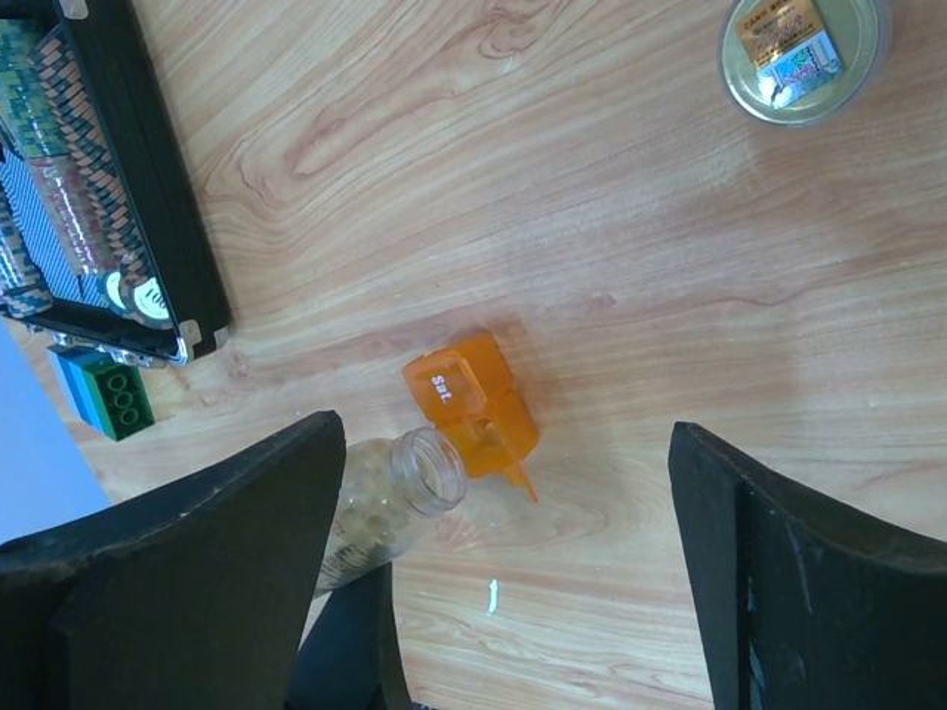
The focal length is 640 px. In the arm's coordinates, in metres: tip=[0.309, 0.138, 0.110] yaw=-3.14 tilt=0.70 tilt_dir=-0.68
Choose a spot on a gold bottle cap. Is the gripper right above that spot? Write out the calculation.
Gold bottle cap: pixel (804, 52)
Going straight down, the gripper lands at: (665, 300)
Offset right in the image ≈ 0.037 m
Offset up in the image ≈ 0.079 m
Image right, in the arm's axes = (cos(yaw), sin(yaw)) = (cos(-3.14), sin(-3.14)) = (-1.000, -0.002)
Image up, in the arm's axes = (-sin(yaw), cos(yaw)) = (0.002, -1.000)
Move = offset right × image right + offset up × image up = 0.037 × (-1.000, -0.002) + 0.079 × (0.002, -1.000) = (-0.037, -0.079) m
New position = tip + move = (0.309, 0.138) + (-0.037, -0.079) = (0.272, 0.059) m
Length of the move = √((-0.037)² + (-0.079)²) = 0.087 m
Lined up (within 0.02 m)? 0.087 ≥ 0.02, so no
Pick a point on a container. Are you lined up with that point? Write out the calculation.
Container: pixel (471, 400)
Going straight down, the gripper lands at: (665, 300)
Offset right in the image ≈ -0.071 m
Offset up in the image ≈ -0.051 m
Image right, in the arm's axes = (cos(yaw), sin(yaw)) = (cos(-3.14), sin(-3.14)) = (-1.000, -0.002)
Image up, in the arm's axes = (-sin(yaw), cos(yaw)) = (0.002, -1.000)
Move = offset right × image right + offset up × image up = -0.071 × (-1.000, -0.002) + (-0.051) × (0.002, -1.000) = (0.071, 0.051) m
New position = tip + move = (0.309, 0.138) + (0.071, 0.051) = (0.380, 0.189) m
Length of the move = √(0.071² + 0.051²) = 0.087 m
Lined up (within 0.02 m)? 0.087 ≥ 0.02, so no
